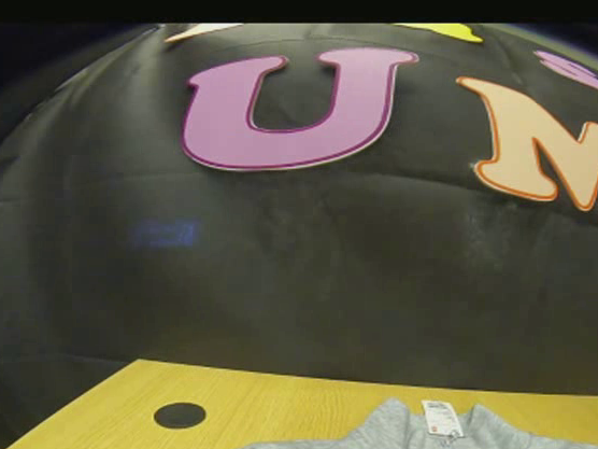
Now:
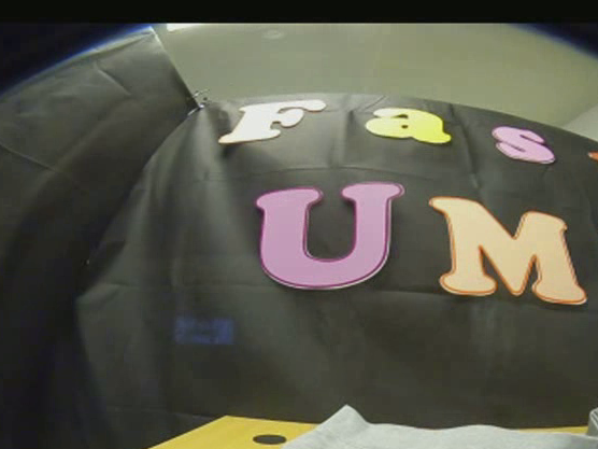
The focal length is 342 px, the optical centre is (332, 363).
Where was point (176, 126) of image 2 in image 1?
out of view
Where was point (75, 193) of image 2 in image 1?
out of view
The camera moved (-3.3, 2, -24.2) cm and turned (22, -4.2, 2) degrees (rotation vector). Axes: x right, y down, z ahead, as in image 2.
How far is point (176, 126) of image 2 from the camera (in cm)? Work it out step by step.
In image 1: out of view, so can't triangulate
Depth by eye ≈ 69.6 cm
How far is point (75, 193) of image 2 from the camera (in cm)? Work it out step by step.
In image 1: out of view, so can't triangulate
Depth by eye ≈ 50.9 cm
